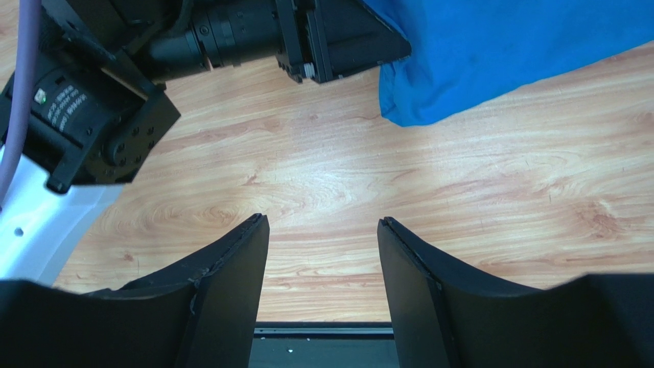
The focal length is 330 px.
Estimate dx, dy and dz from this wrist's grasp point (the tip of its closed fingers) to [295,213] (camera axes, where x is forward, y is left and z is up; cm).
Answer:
(24.5, 3.2, -2.0)

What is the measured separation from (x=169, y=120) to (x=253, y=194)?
0.589 feet

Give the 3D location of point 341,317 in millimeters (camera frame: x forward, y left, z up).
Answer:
(424, -24, -174)

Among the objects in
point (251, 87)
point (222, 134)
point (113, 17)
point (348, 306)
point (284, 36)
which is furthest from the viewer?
point (348, 306)

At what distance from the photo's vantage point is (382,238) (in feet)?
0.435

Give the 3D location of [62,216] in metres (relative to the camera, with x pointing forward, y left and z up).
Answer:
(0.208, 0.166, -0.022)

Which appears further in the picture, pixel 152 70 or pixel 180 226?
pixel 180 226

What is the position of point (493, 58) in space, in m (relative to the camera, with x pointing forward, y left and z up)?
(0.262, -0.137, 0.100)

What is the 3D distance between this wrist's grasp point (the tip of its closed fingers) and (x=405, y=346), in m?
0.066

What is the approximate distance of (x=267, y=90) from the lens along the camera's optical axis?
35.7cm

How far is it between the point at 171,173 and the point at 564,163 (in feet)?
1.439

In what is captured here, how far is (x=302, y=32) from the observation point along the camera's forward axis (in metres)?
0.230

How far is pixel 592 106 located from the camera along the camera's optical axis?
27.9 centimetres

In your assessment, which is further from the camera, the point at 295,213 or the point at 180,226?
the point at 180,226

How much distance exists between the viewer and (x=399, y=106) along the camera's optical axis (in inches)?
11.98

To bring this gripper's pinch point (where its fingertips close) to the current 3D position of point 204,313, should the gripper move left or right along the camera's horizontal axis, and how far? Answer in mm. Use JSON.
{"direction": "left", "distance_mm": 26}

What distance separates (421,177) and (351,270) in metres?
0.142

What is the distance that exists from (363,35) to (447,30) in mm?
71

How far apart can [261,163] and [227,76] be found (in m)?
0.104

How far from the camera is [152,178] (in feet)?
1.445

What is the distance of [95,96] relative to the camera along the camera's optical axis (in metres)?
0.194

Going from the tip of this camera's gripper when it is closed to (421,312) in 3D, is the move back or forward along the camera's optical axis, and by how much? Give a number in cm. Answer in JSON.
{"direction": "back", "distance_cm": 6.7}

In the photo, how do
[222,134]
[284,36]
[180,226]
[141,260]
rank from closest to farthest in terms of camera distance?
1. [284,36]
2. [222,134]
3. [180,226]
4. [141,260]

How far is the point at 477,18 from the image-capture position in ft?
0.837

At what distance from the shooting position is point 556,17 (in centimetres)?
24.9

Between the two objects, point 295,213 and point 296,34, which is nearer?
point 296,34

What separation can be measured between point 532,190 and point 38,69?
39.6 centimetres
